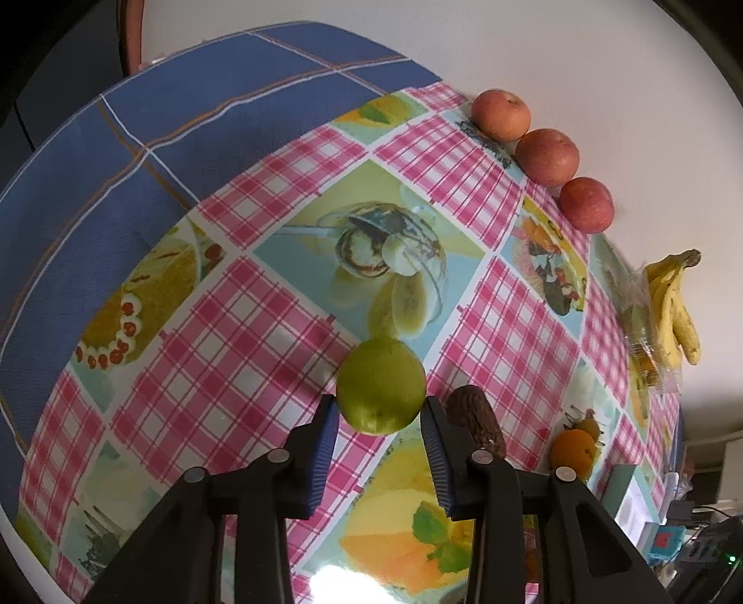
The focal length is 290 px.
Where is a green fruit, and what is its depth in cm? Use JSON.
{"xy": [380, 389], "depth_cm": 10.4}
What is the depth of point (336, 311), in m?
0.150
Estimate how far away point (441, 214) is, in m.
0.194
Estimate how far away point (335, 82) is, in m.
0.208
